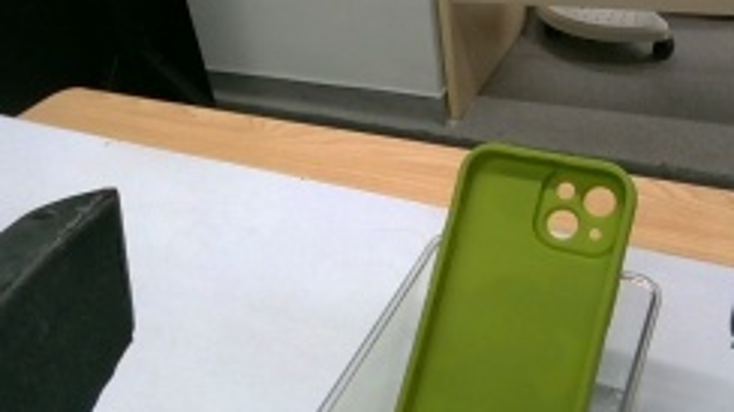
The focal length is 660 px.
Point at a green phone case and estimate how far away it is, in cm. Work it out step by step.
Position in the image: (515, 314)
Opposite edges: (424, 315), (599, 357)
Apparent span = √((599 − 424)² + (357 − 315)²) = 180 px
Physical span ≈ 7.5 cm
Distance = focal length × physical span ÷ apparent span = 660 × 7.5 ÷ 180 = 27.5 cm
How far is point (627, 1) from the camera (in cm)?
134.4
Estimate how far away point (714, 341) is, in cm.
31.8
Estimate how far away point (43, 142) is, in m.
0.602
